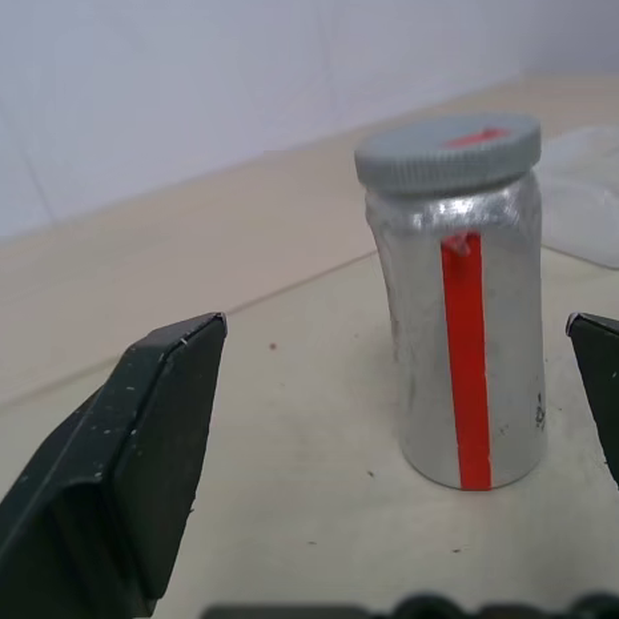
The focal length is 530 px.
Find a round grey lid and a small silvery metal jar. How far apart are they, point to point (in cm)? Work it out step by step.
Round grey lid: at (457, 152), depth ≈ 12.7 cm
Small silvery metal jar: at (453, 199), depth ≈ 13.1 cm
Gap across the image ≈ 1.1 cm
Depth gap = 13.1 − 12.7 = 0.4 cm
Straight-line distance = √(gap across the image² + depth gap²) = √(1.1² + 0.4²) = 1.2 cm
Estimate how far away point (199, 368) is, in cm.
8.7
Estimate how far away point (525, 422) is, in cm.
16.5
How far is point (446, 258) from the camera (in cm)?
13.7
